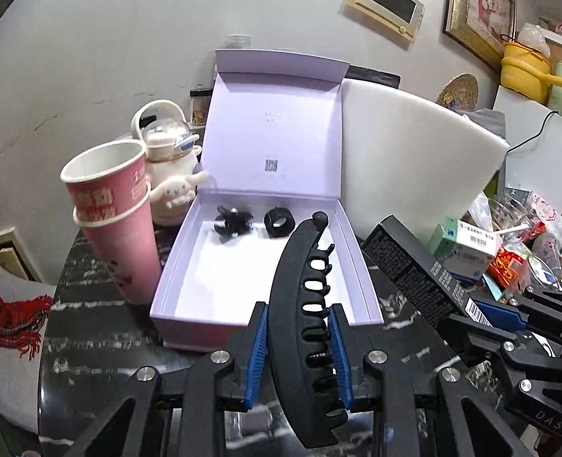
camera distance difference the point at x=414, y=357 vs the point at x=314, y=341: 12.7 cm
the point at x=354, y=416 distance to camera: 18.2 cm
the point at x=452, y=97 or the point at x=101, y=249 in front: The point at x=101, y=249
